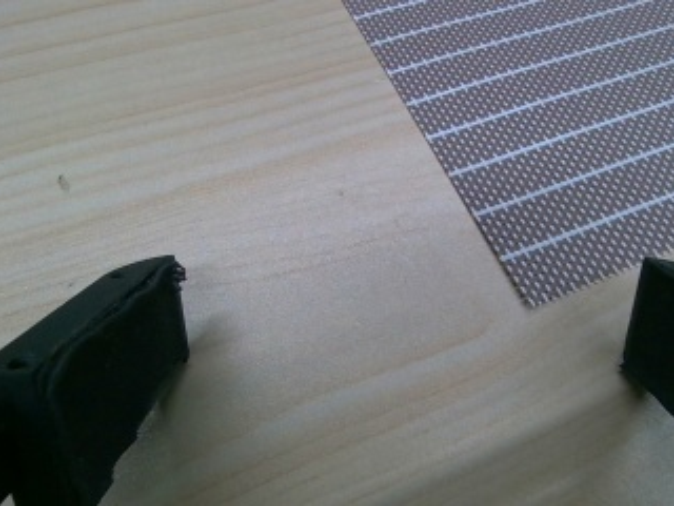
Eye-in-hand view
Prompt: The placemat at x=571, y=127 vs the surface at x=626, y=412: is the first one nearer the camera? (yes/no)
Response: No

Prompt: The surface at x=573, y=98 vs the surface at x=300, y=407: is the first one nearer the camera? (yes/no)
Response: No

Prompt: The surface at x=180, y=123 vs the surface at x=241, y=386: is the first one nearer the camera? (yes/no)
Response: No

